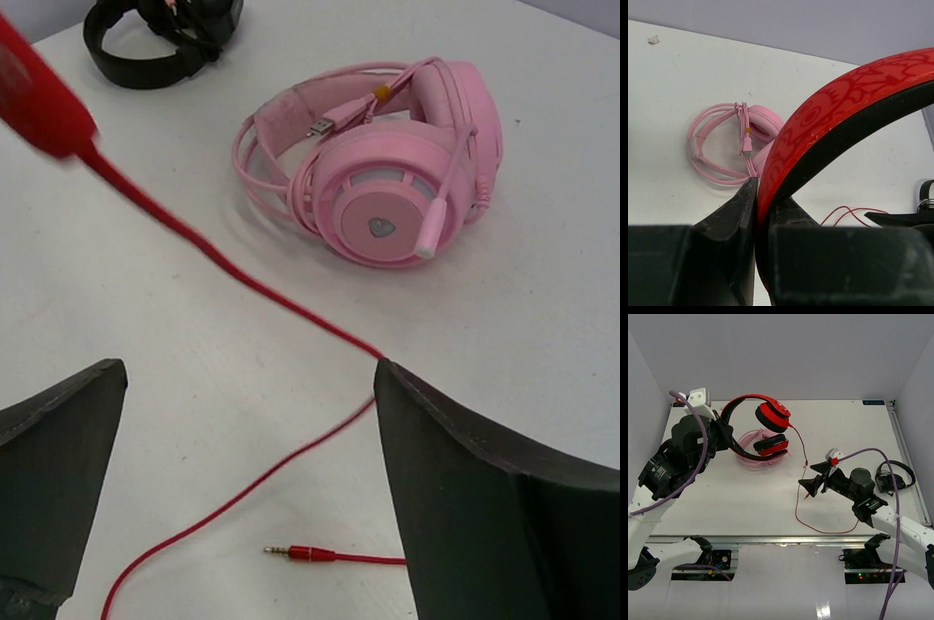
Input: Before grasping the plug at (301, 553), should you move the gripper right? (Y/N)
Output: Y.
